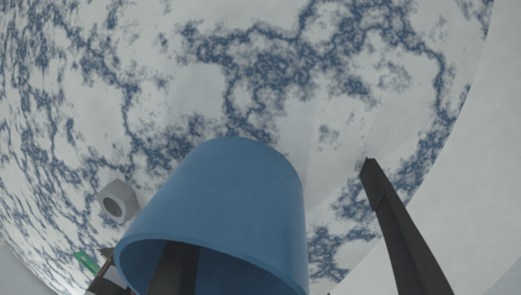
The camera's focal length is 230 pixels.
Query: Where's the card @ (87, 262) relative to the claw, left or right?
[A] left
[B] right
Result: [A]
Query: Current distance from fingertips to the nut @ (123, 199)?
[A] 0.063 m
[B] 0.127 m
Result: [B]
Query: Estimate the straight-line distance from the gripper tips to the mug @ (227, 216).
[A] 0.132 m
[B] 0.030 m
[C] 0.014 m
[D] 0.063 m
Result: [D]
